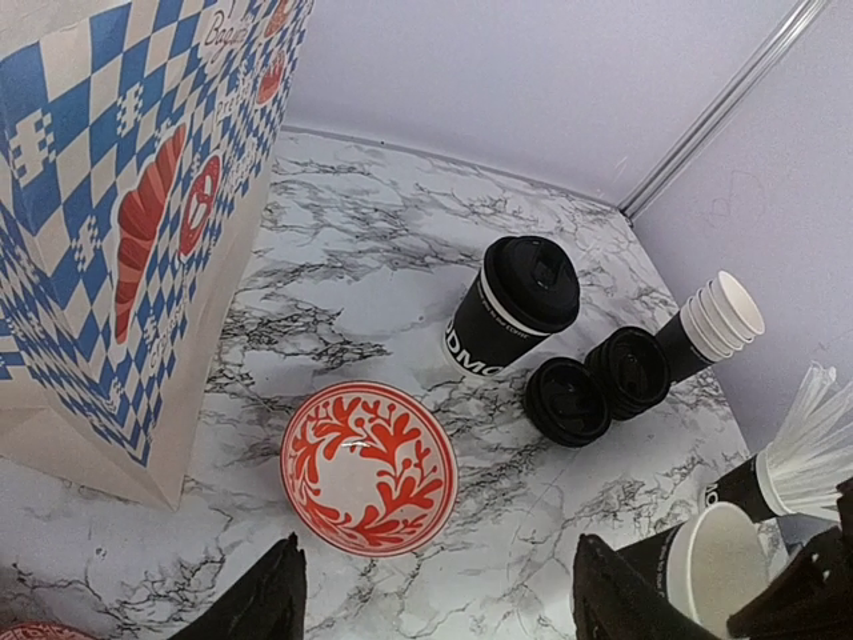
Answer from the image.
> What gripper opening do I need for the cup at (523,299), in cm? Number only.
7.6
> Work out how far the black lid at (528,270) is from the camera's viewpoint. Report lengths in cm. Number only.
33.7
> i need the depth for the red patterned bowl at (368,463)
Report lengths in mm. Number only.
310
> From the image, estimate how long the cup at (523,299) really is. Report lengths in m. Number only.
0.130
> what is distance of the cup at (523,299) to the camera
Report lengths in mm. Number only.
325
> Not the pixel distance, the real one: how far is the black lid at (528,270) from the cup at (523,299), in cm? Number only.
2.7
